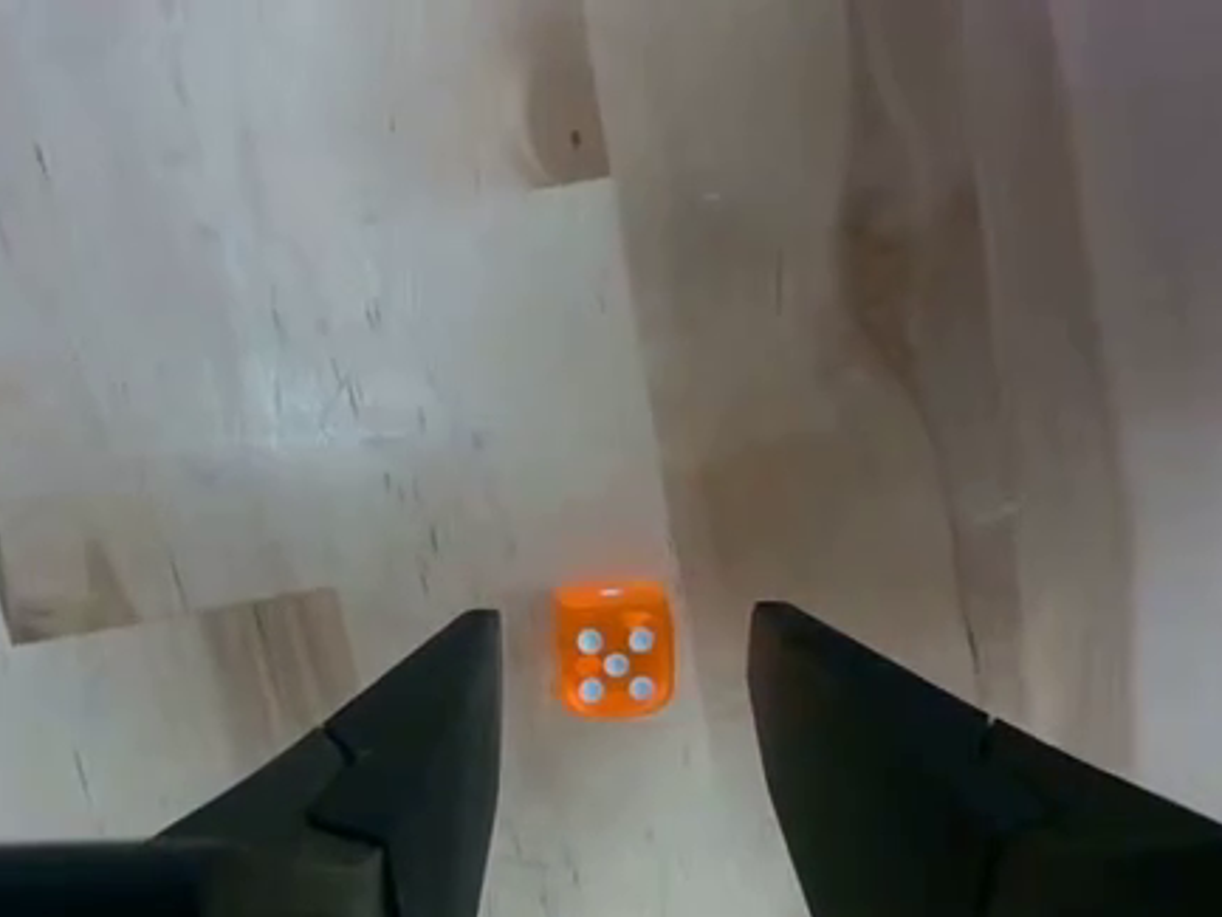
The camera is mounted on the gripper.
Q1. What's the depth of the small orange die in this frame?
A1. It's about 116 mm away.

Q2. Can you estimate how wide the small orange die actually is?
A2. Looks like 15 mm.

